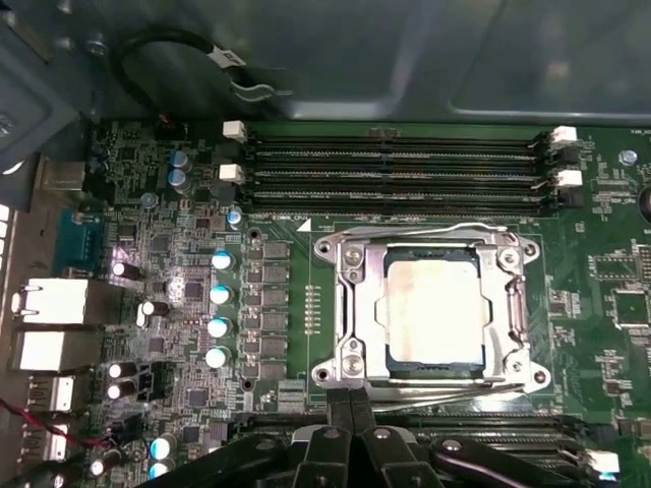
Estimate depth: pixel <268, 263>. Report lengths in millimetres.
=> Its depth is about 180 millimetres.
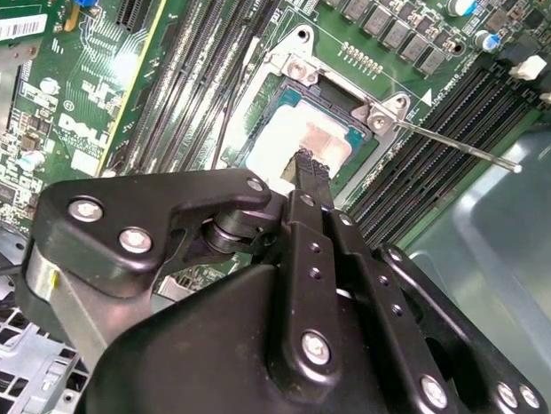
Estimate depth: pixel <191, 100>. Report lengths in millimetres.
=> Its depth is about 168 millimetres.
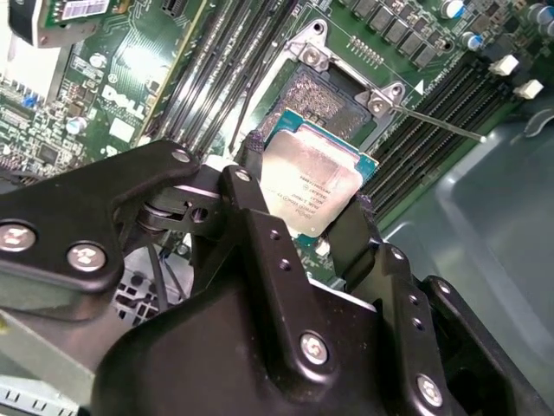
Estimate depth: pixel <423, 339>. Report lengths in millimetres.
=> Its depth is about 80 millimetres.
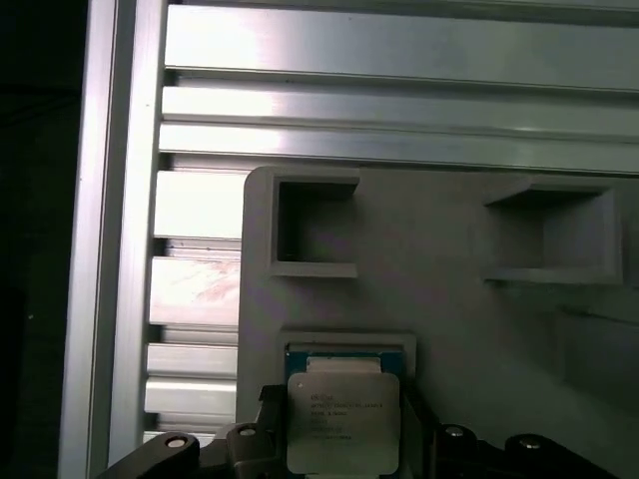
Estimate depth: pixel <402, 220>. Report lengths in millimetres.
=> Its depth is about 179 millimetres.
